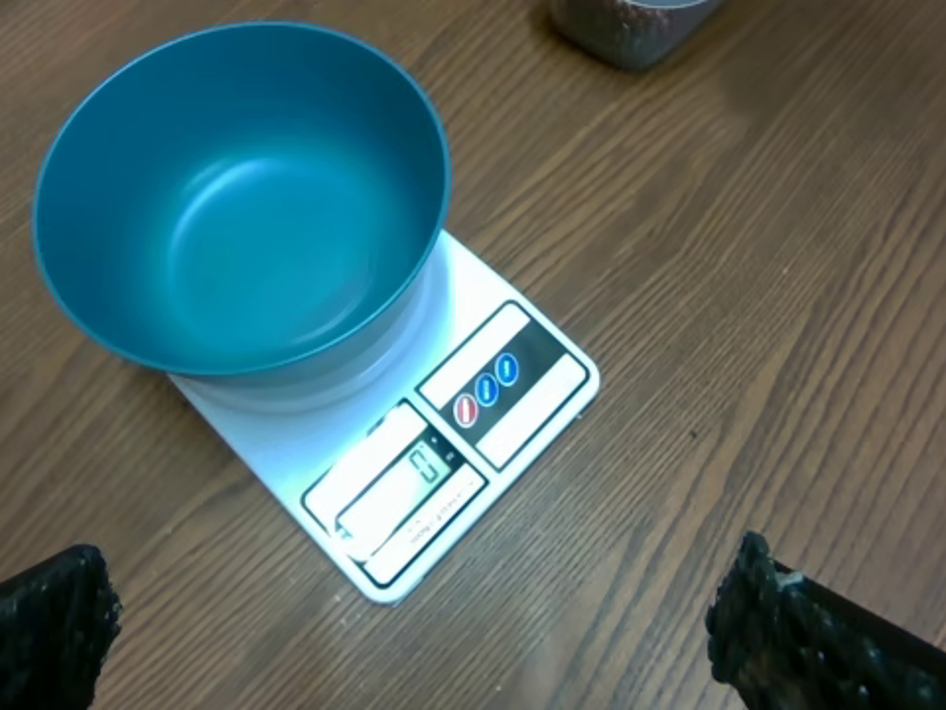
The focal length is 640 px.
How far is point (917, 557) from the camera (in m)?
0.288
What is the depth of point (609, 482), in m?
0.304
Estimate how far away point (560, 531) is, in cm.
29.6
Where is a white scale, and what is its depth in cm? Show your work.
Pixel: (391, 442)
Edges: (276, 498), (510, 284)
Apparent size = √((510 - 276)² + (498 - 284)²) = 317 px
Actual size ≈ 15.2 cm
Distance from the camera = focal length · actual size / apparent size = 640 · 15.2 / 317 = 30.7 cm
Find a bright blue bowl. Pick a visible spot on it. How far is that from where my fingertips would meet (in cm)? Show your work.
Where the fingertips would meet: at (420, 583), depth ≈ 9.5 cm
Bright blue bowl: at (241, 200), depth ≈ 32.4 cm
Ahead = object depth - fingertip depth = 32.4 - 9.5 = 22.9 cm
Right of the fingertips ≈ -9.3 cm
Down from the fingertips ≈ -11.3 cm
Straight-line distance = √(ahead² + right² + down²) = √(22.9² + (-9.3)² + (-11.3)²) = 27.2 cm
